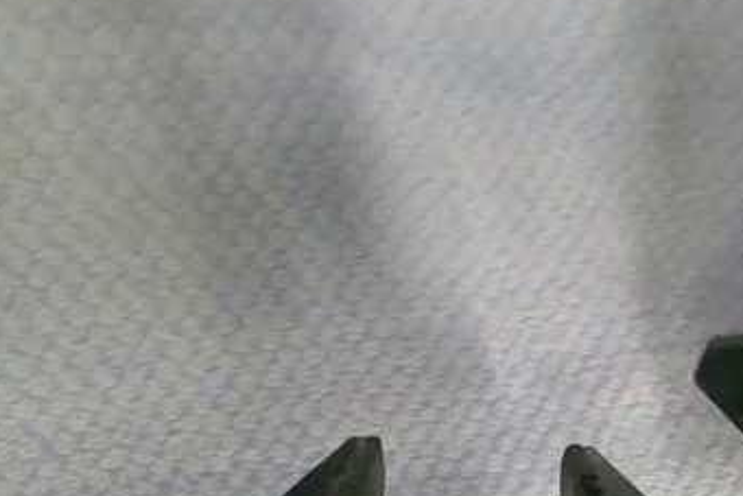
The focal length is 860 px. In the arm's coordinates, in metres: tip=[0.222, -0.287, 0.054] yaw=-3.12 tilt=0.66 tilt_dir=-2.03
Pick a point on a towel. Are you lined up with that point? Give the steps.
Towel: pixel (175, 197)
Where the gripper would land if it went straight down: (421, 412)
Offset right in the picture ≈ -0.044 m
Offset up in the picture ≈ 0.045 m
Picture right, in the arm's axes = (cos(yaw), sin(yaw)) = (cos(-3.12), sin(-3.12)) = (-1.000, -0.022)
Picture up, in the arm's axes = (-sin(yaw), cos(yaw)) = (0.022, -1.000)
Move = offset right × picture right + offset up × picture up = -0.044 × (-1.000, -0.022) + 0.045 × (0.022, -1.000) = (0.045, -0.044) m
Target = tip + move = (0.222, -0.287) + (0.045, -0.044) = (0.267, -0.331) m
Distance to move = √(0.045² + (-0.044)²) = 0.063 m
Lined up (within 0.02 m)? 0.063 ≥ 0.02, so no
